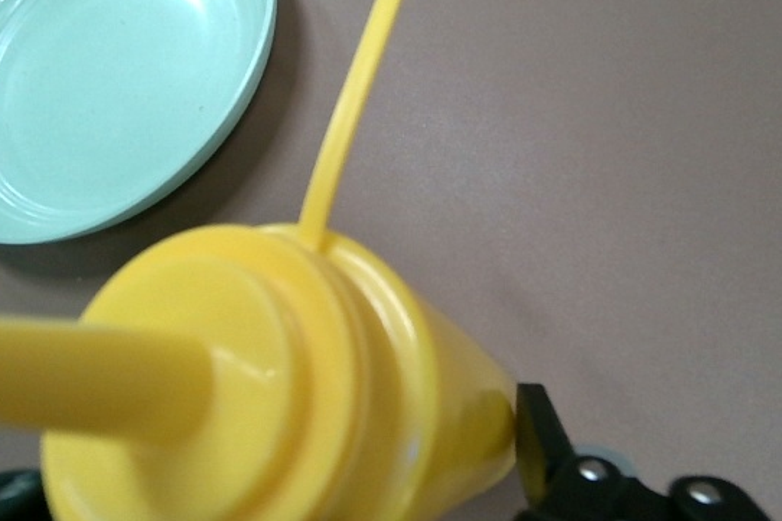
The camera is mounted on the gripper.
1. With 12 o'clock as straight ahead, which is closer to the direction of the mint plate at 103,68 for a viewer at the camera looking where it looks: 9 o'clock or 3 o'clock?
9 o'clock
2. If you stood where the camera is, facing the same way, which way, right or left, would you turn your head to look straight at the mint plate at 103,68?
left
